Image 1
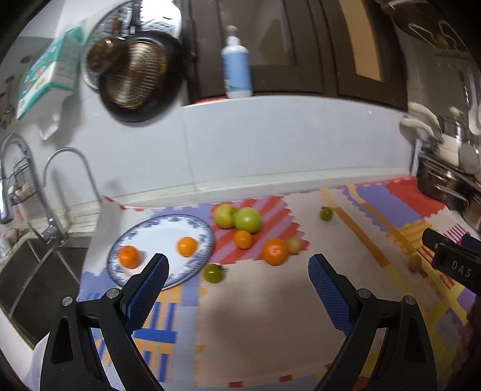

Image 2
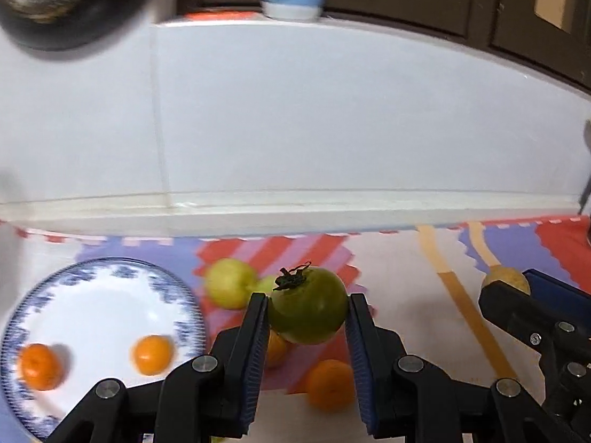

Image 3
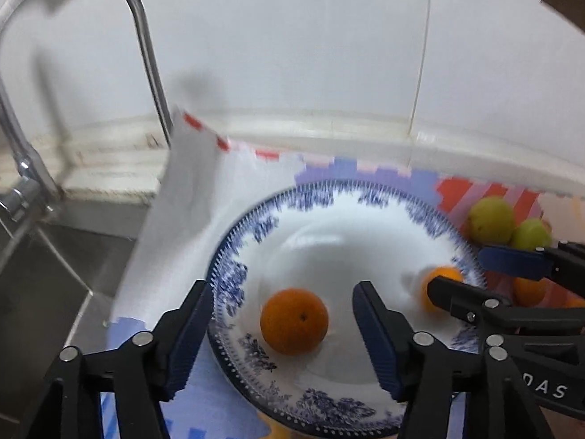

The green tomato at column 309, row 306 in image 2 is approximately 2.7 cm in width.
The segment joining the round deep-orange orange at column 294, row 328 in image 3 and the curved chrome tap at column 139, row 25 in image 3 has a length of 22.1 cm.
